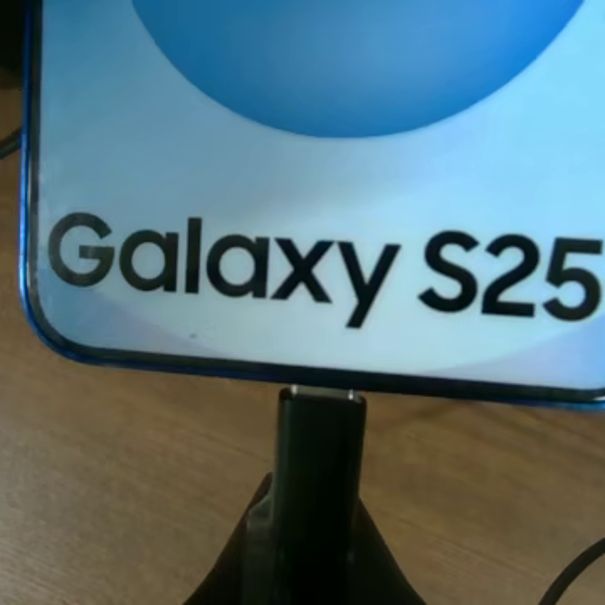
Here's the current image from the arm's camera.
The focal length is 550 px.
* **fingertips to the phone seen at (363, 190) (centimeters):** 6
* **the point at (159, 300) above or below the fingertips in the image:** above
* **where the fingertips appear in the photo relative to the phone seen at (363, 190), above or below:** below
